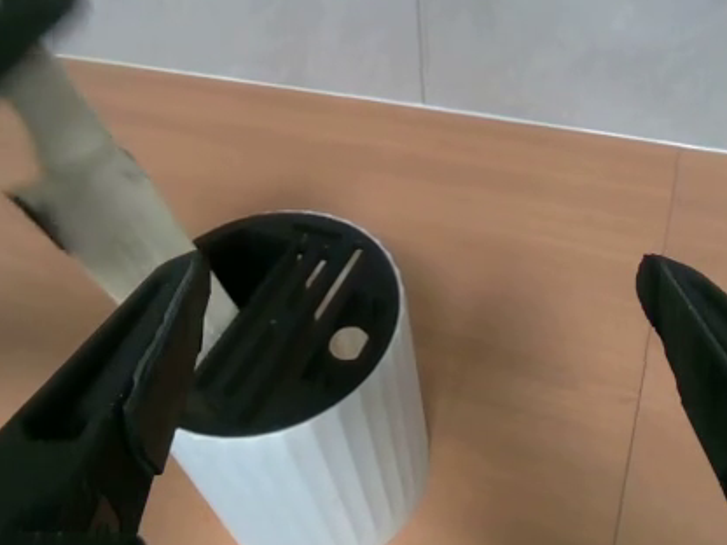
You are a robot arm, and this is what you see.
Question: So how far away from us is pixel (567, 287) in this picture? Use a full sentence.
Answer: From where the picture was taken, pixel (567, 287) is about 49.4 cm away.

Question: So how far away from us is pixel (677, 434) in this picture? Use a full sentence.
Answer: From where the picture was taken, pixel (677, 434) is about 38.8 cm away.

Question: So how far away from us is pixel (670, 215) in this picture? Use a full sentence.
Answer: From where the picture was taken, pixel (670, 215) is about 53.6 cm away.

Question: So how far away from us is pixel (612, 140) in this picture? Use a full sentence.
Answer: From where the picture was taken, pixel (612, 140) is about 62.5 cm away.

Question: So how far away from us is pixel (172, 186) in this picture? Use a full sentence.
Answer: From where the picture was taken, pixel (172, 186) is about 67.6 cm away.

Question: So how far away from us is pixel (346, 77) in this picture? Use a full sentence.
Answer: From where the picture was taken, pixel (346, 77) is about 71.2 cm away.

